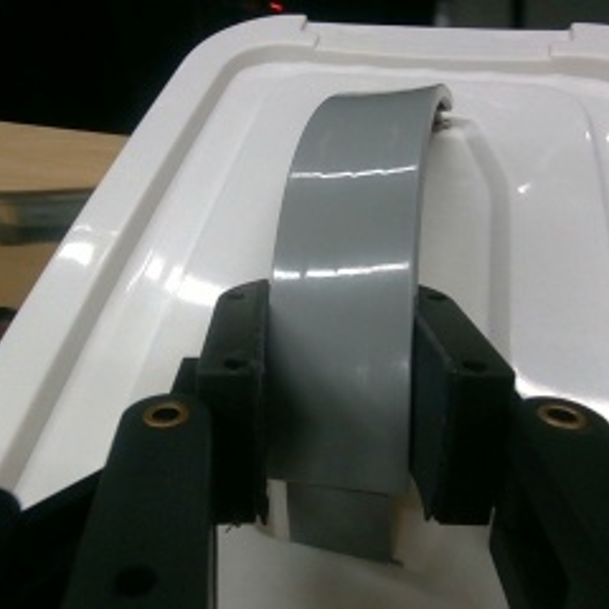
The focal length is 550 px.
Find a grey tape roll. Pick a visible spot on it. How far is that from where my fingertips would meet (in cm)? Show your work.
Where the fingertips would meet: at (319, 336), depth ≈ 11.2 cm
Grey tape roll: at (326, 364), depth ≈ 9.1 cm
Ahead = object depth - fingertip depth = 9.1 - 11.2 = -2.1 cm
Right of the fingertips ≈ -0.1 cm
Down from the fingertips ≈ 0.3 cm
Total distance = √(ahead² + right² + down²) = √((-2.1)² + (-0.1)² + 0.3²) = 2.1 cm
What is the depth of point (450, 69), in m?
0.212
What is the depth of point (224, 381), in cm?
7.3
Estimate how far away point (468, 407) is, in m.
0.073
